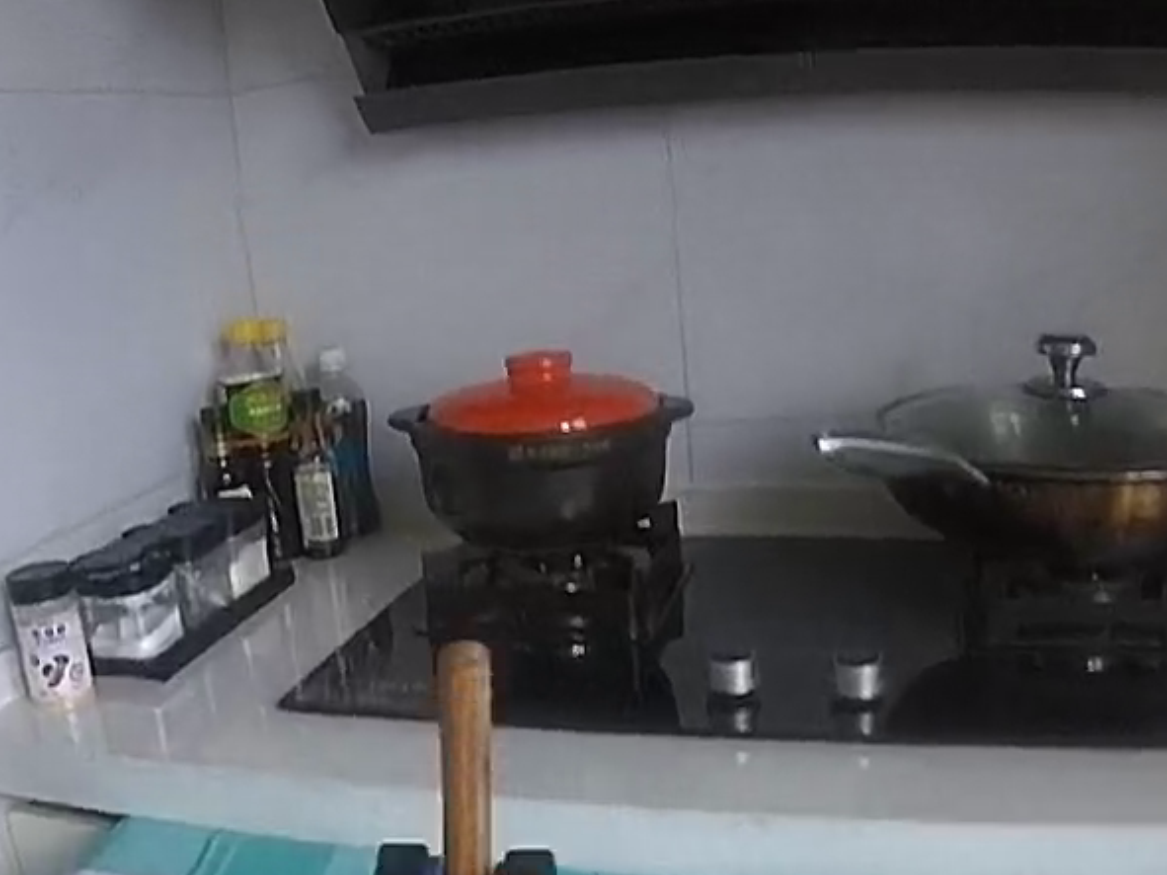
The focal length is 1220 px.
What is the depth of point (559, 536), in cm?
97.8
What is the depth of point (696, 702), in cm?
84.4
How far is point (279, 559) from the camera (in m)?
1.224
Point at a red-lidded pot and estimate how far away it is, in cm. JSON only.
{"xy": [549, 451], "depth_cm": 93.2}
